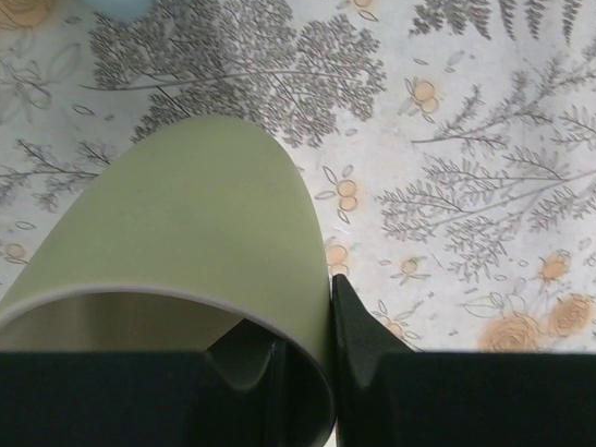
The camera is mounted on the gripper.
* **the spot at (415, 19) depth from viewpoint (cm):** 21.5
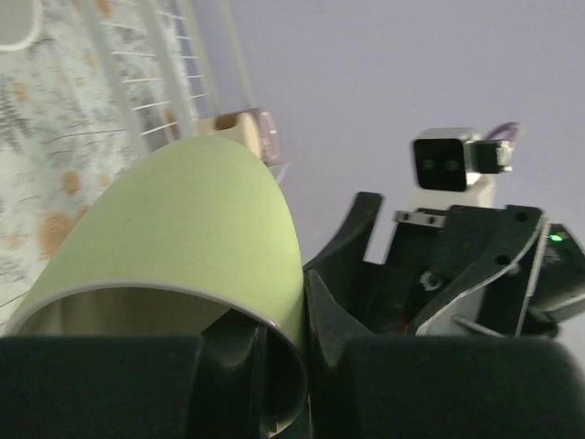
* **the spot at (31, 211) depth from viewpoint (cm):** 30.5
